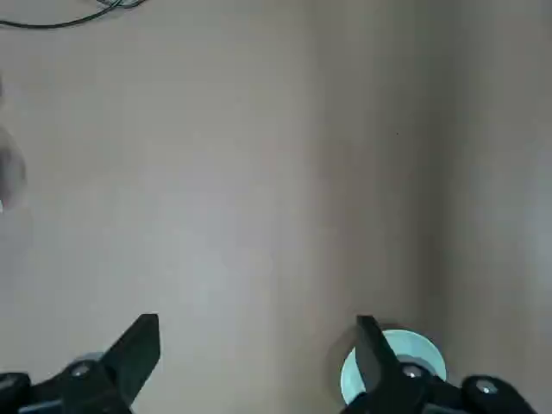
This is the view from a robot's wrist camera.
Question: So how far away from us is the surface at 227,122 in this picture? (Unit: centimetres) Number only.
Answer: 57.8

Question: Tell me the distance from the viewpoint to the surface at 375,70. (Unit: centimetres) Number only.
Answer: 56.9

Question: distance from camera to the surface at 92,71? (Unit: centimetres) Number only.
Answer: 56.4

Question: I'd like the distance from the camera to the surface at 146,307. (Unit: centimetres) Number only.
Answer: 61.9

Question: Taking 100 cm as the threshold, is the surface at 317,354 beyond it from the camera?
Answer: nope

